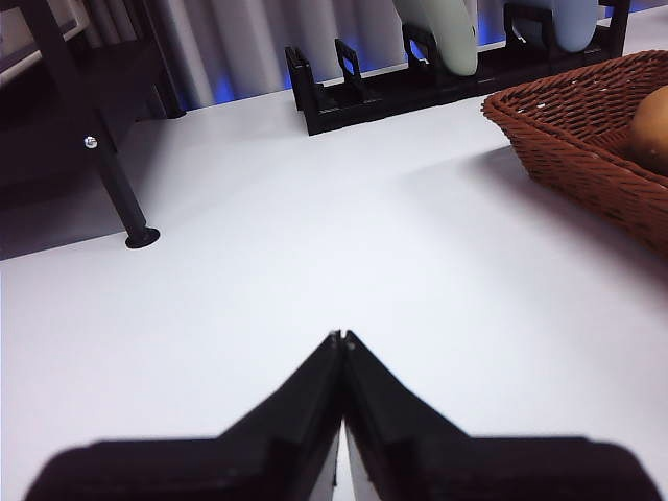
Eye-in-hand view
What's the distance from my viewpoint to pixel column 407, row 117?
0.574 m

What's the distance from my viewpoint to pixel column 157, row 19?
0.680 m

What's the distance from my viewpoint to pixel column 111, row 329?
0.324 m

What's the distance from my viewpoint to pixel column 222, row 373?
0.275 m

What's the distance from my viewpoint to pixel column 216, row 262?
0.373 m

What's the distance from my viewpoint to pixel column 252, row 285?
0.341 m

